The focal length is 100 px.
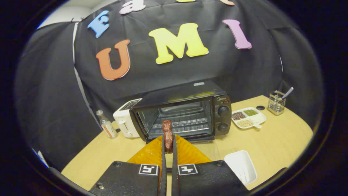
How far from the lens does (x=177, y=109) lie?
0.560 meters

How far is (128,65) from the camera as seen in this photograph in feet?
2.059

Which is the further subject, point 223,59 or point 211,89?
point 223,59

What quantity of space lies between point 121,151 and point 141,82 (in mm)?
499

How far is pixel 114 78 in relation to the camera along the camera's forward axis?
25.75 inches

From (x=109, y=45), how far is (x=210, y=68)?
30.36 inches

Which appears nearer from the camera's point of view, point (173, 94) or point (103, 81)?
point (173, 94)

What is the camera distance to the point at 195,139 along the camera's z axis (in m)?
0.346

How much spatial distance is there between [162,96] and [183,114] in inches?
6.91

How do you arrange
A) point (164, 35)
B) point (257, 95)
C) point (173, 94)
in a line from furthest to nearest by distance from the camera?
1. point (257, 95)
2. point (164, 35)
3. point (173, 94)

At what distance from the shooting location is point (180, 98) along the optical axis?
1.089ft

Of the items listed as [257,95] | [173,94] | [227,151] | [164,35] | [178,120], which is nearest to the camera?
[227,151]

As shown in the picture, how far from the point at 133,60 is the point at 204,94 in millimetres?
551

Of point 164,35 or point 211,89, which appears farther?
point 164,35

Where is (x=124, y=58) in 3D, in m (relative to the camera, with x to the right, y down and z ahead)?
(-0.345, -0.313, 0.613)

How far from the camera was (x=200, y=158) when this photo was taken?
0.077 meters

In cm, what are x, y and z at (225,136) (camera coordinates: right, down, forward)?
(20.5, 17.4, 34.9)

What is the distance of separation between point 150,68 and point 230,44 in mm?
592

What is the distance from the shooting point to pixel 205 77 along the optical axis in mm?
638

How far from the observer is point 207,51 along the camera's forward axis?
0.591 m

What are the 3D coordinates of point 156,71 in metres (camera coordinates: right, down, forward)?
(-0.113, -0.194, 0.647)

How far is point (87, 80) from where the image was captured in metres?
0.655

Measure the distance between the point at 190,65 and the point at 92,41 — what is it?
0.889 m
